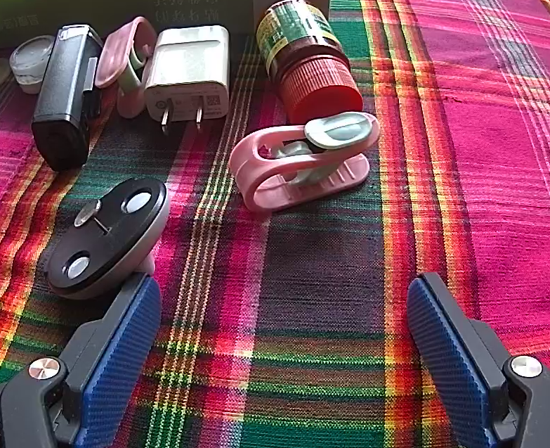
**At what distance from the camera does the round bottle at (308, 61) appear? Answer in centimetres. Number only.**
14.6

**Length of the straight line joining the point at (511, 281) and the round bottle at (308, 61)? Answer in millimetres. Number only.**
104

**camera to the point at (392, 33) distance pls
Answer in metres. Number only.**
0.205

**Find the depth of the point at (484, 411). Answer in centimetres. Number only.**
6.7

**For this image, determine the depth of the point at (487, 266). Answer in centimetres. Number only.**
12.9

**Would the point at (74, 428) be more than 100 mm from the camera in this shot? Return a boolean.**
false

